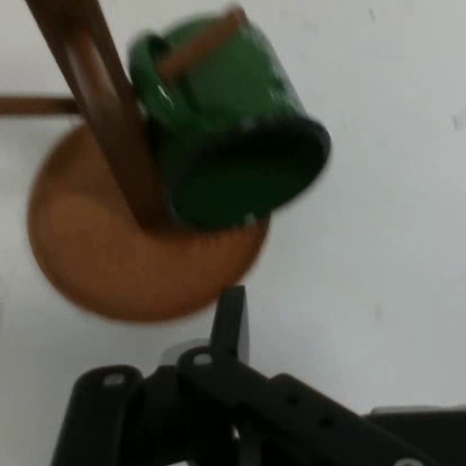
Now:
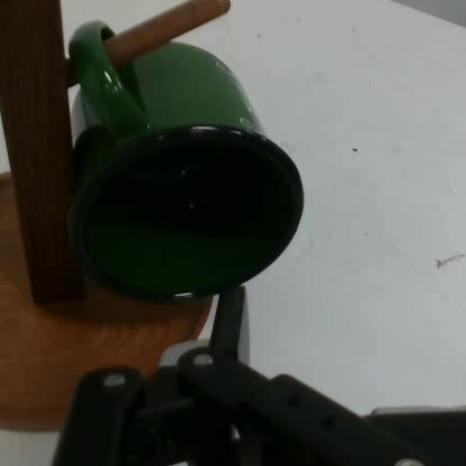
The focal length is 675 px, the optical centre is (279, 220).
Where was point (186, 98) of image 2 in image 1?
[227, 89]
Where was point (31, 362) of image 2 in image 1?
[149, 276]
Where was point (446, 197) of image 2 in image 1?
out of view
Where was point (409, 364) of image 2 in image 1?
[439, 228]
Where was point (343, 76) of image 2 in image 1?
out of view
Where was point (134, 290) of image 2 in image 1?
[215, 226]
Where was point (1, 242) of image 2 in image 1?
[99, 182]
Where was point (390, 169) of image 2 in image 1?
[412, 39]
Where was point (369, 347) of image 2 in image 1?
[404, 219]
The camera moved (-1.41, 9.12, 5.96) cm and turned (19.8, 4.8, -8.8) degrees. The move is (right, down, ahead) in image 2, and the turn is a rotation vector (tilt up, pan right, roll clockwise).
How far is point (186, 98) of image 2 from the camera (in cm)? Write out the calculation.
Same point in image 1: (227, 89)
Lens distortion: small
With the camera's turn undone = (227, 89) rotated by (-19.8, -4.8, 8.8) degrees = (173, 313)
Shift in y = 313 − 98 = 215 px
Pixels from centre = 313 − 220 = 93 px
Depth = (focal length × move down − pixels from centre × move ahead) / shift = (675 × 9.12 − 93 × 5.96) / 215 = (6156 − 554.28) / 215 = 5601.72 / 215 = 26.1 cm
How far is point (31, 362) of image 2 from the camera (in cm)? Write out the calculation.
Same point in image 1: (149, 276)
Lens distortion: small
With the camera's turn undone = (149, 276) rotated by (-19.8, -4.8, 8.8) degrees = (47, 503)
Shift in y = 503 − 362 = 141 px
Pixels from centre = 503 − 220 = 283 px
Depth = (focal length × move down − pixels from centre × move ahead) / shift = (675 × 9.12 − 283 × 5.96) / 141 = (6156 − 1686.68) / 141 = 4469.32 / 141 = 31.7 cm
